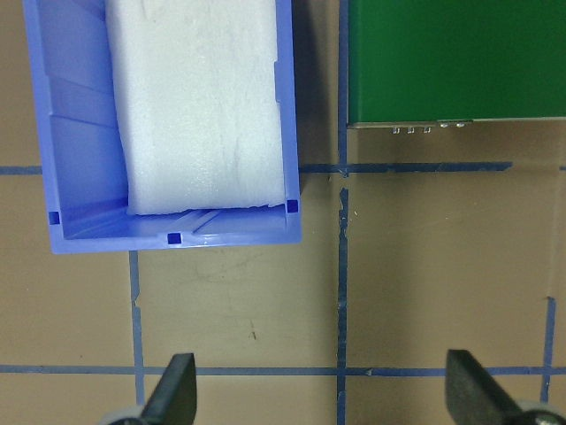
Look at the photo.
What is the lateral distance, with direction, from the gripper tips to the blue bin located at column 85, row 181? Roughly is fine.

left 7 inches

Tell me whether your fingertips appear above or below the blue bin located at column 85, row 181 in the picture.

below

